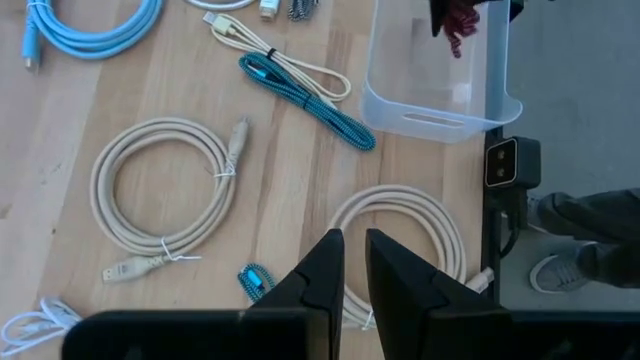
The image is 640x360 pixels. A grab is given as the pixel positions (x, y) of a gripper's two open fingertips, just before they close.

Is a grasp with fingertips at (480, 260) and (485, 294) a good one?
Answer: Yes

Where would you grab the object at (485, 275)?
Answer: [[478, 249], [482, 305]]

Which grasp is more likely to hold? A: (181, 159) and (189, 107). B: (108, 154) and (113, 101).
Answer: A

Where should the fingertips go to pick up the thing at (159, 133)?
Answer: [[123, 297], [157, 223]]

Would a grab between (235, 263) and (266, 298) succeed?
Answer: Yes

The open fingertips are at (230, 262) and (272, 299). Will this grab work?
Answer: Yes

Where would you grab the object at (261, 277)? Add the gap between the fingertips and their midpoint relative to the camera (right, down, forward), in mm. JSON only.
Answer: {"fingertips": [[228, 259], [275, 302]], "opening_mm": 60, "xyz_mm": [-67, 92, 306]}

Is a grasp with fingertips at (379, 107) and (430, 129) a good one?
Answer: No

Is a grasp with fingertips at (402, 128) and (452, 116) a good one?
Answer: No

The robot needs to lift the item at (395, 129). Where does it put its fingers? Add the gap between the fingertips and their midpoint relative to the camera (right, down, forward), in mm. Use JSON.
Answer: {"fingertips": [[416, 145], [425, 97]], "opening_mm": 49, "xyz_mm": [92, -58, 301]}

